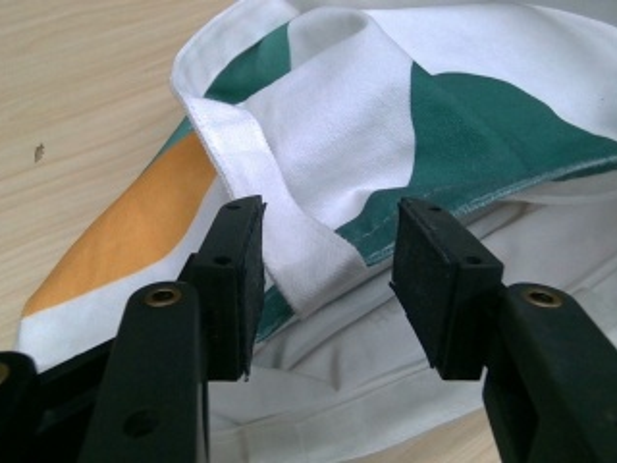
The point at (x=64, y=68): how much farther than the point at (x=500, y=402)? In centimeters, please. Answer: 24.9 cm
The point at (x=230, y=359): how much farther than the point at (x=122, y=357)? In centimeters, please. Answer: 2.5 cm
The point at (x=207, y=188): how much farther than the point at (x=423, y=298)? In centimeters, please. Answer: 10.9 cm
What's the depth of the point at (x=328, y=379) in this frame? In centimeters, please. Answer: 19.6 cm
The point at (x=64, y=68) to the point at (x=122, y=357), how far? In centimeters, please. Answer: 34.1 cm
